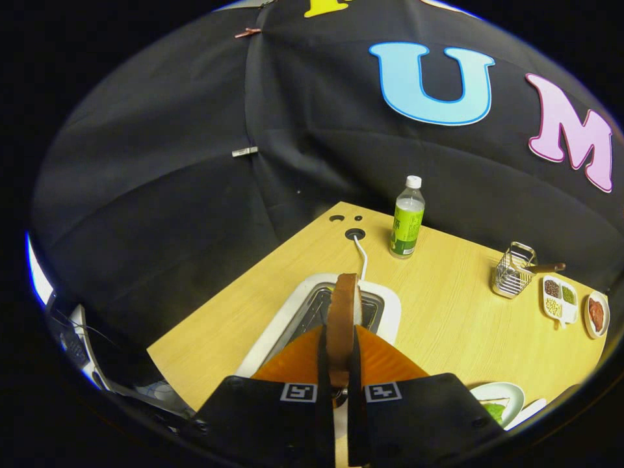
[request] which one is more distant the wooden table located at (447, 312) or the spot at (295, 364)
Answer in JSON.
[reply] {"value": "wooden table located at (447, 312)"}
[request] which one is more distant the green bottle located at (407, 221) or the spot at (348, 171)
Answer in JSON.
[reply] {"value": "spot at (348, 171)"}
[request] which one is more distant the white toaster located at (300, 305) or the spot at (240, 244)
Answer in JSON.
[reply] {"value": "spot at (240, 244)"}
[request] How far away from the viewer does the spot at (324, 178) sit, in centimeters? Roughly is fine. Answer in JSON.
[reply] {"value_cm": 76}
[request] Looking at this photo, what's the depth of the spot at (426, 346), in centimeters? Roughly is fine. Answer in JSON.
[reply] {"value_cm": 27}
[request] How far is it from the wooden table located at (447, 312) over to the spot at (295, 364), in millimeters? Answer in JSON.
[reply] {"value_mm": 363}
